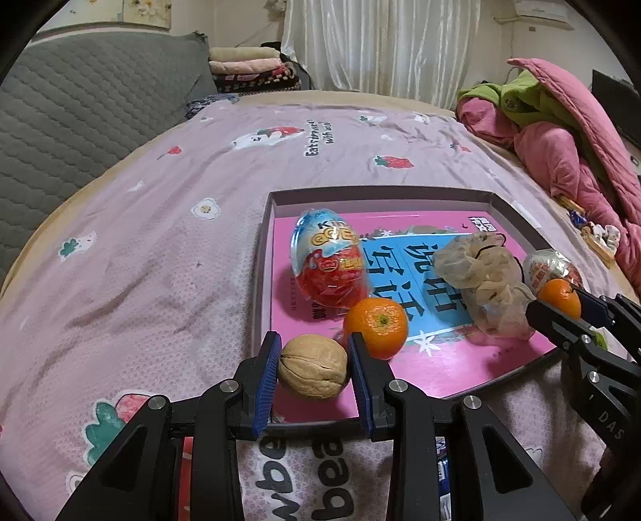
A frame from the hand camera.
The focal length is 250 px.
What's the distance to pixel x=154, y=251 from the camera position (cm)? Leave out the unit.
21.1
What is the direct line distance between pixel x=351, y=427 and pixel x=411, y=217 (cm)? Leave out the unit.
22.9
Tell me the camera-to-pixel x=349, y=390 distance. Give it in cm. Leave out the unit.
13.2
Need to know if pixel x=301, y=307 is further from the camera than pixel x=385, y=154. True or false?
False.
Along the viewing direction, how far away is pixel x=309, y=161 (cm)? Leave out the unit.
37.4
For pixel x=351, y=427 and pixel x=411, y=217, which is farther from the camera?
pixel x=411, y=217
